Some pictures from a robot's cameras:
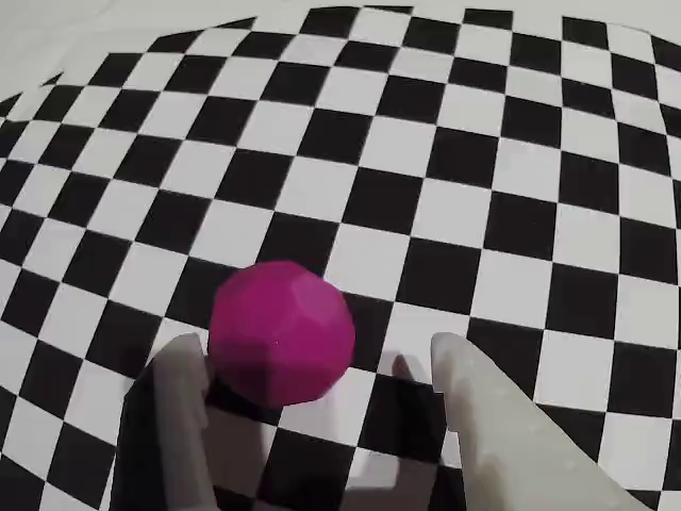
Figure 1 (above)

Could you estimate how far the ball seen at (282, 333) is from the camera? 117 mm
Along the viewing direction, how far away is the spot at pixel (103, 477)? 127 mm
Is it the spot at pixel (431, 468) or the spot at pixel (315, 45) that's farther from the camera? The spot at pixel (315, 45)
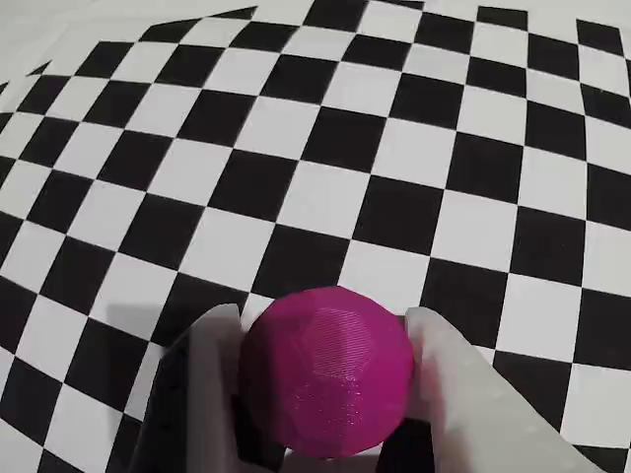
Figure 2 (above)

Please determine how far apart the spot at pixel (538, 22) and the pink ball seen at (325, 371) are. 153 mm
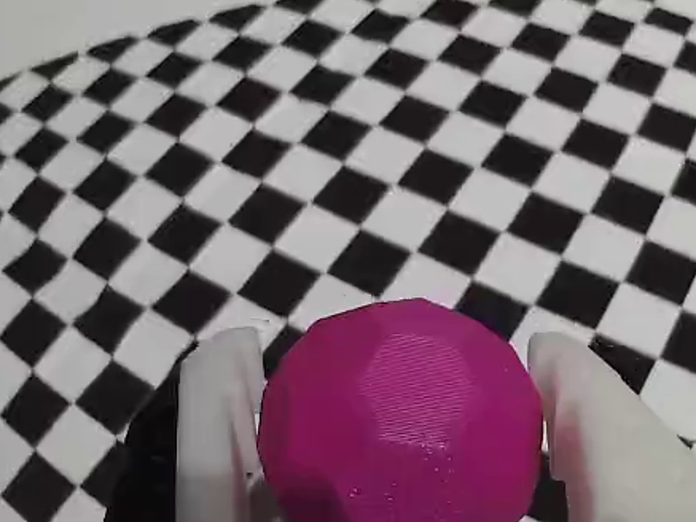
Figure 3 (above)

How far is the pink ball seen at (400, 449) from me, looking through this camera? 105 mm
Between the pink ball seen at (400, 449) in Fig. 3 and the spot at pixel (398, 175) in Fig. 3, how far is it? 193 mm
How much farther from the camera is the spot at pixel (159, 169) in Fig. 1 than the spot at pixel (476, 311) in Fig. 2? 52 mm
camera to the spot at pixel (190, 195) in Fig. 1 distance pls 171 mm
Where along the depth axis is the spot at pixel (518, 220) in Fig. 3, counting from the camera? 273 mm
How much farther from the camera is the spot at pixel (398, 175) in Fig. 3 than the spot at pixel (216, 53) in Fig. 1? 88 mm
